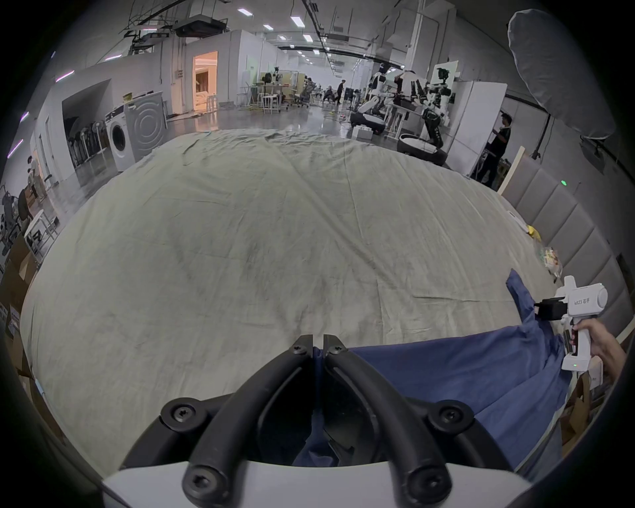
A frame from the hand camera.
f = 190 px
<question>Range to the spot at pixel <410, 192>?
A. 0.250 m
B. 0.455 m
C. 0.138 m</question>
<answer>B.</answer>
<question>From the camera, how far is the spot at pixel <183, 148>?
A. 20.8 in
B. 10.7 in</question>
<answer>A.</answer>
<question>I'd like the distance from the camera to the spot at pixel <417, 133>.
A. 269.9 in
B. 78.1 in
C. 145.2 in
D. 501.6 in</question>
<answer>C.</answer>
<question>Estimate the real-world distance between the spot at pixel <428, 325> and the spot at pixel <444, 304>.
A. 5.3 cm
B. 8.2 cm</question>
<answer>A.</answer>
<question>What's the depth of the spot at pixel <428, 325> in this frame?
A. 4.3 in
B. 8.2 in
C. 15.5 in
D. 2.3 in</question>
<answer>B.</answer>
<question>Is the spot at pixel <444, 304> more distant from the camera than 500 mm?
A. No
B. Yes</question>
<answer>A.</answer>
